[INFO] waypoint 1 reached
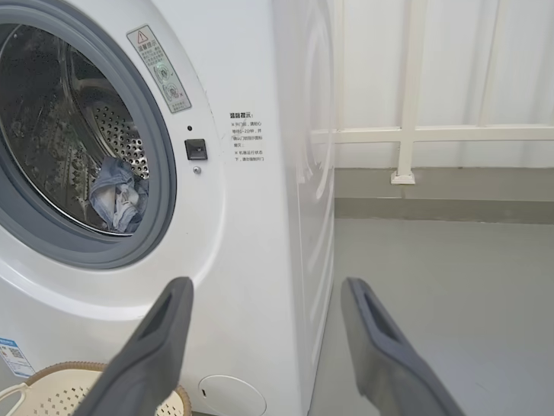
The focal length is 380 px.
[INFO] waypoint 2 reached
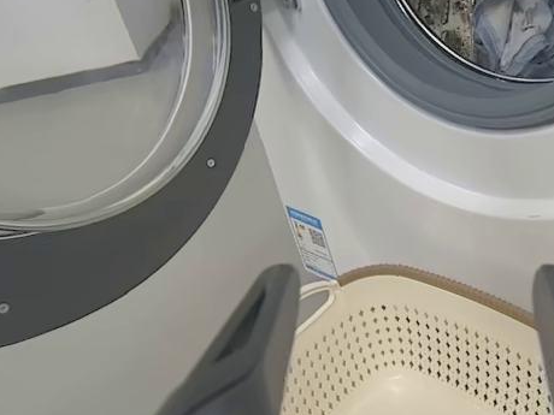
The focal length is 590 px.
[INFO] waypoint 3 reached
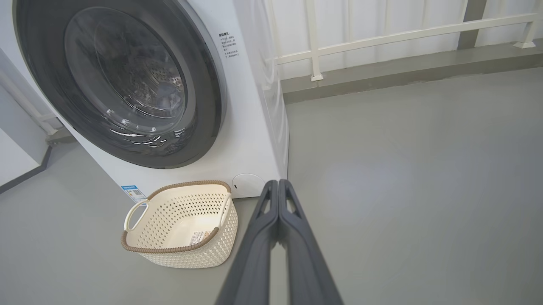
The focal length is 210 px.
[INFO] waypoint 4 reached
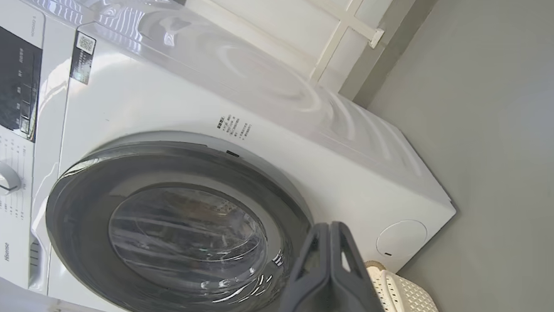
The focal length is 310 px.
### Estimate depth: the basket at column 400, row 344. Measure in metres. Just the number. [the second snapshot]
0.618

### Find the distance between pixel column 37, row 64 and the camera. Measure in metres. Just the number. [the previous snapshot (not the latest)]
0.431

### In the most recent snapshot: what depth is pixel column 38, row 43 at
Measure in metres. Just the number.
0.404

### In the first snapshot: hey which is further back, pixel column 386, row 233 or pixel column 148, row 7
pixel column 386, row 233

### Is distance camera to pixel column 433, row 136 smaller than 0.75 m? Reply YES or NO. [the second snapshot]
YES

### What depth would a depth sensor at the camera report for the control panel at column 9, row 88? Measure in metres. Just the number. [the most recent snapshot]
0.432

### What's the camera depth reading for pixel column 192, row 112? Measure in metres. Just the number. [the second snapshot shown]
0.526

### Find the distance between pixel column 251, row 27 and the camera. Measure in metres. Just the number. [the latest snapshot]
1.110

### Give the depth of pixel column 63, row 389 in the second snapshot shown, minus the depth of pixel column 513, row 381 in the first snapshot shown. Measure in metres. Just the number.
0.171

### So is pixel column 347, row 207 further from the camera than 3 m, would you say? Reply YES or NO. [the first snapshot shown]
NO

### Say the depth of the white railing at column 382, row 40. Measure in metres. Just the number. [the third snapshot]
1.064

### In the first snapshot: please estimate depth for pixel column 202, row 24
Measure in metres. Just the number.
0.301

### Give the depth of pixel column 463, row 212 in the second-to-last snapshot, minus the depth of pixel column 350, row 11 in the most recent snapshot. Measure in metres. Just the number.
-0.596

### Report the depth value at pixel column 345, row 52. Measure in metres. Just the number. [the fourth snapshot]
1.169

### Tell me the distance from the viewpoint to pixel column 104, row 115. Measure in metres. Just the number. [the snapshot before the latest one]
0.536

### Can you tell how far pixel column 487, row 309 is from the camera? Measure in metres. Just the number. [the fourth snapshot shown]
0.429

